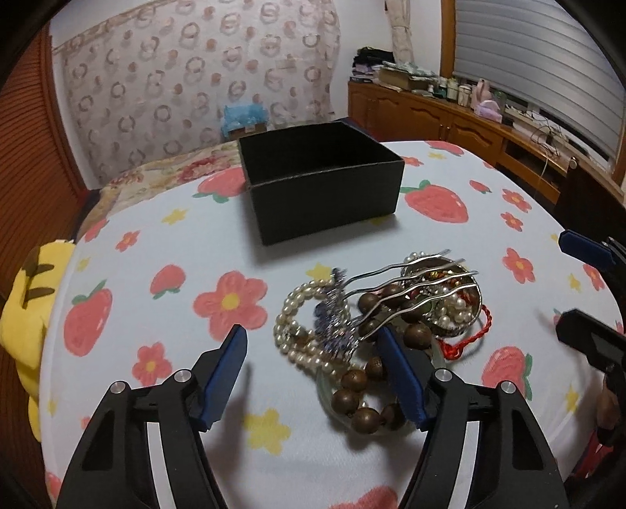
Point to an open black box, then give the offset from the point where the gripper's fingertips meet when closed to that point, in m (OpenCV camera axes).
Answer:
[321, 188], offset (0.007, -0.092, 0.040)

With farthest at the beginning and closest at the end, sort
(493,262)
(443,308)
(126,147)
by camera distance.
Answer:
(126,147), (493,262), (443,308)

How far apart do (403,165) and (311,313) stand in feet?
0.456

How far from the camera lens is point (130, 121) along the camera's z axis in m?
1.220

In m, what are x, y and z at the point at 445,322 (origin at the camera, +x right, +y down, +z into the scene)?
(0.081, 0.034, 0.129)

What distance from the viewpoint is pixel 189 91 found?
1.314 metres

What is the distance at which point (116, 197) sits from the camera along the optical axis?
0.790 m

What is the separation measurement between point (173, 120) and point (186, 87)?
287mm

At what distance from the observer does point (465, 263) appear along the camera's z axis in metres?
0.176

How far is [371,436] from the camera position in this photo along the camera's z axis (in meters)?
0.101

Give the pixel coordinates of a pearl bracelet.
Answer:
[297, 321]

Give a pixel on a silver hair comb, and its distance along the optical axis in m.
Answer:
(411,282), 0.141 m

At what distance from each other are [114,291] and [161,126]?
195.8cm

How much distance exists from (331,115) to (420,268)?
221.2 cm

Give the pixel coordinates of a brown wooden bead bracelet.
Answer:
[360,390]

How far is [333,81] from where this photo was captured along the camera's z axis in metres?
1.693

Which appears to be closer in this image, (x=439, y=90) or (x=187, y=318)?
(x=187, y=318)

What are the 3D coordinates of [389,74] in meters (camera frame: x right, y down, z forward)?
(0.566, -1.413, 1.287)

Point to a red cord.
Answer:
(466, 341)

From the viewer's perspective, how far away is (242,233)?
0.208m

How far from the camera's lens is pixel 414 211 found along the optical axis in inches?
8.74

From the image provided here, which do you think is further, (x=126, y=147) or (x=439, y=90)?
(x=126, y=147)

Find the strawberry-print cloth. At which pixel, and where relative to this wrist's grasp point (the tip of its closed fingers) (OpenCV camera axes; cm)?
(129, 274), offset (-17.4, -2.7, 5.1)
